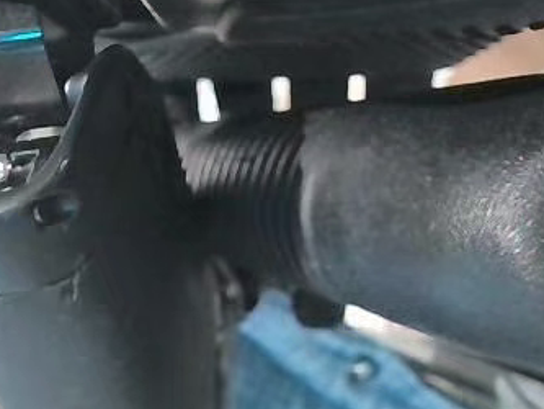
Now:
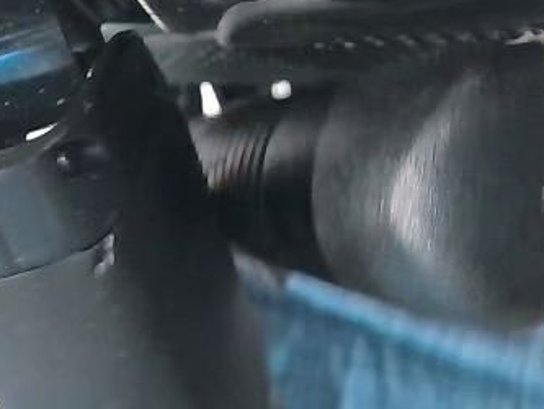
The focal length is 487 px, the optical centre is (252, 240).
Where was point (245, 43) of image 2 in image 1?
on the gripper
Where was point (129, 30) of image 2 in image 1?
on the gripper
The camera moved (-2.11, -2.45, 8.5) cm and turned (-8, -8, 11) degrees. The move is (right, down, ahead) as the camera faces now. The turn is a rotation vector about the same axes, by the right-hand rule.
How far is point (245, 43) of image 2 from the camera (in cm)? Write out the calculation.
Same point in image 1: it moves with the camera, so can't triangulate
Depth by eye ≈ 6.2 cm
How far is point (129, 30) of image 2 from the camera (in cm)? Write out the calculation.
Same point in image 1: it moves with the camera, so can't triangulate
Depth by eye ≈ 6.2 cm
